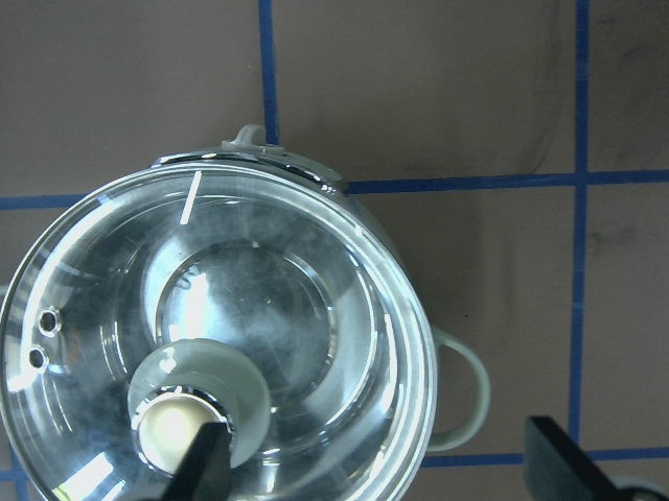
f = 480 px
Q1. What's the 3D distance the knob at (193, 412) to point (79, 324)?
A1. approx. 12.0 centimetres

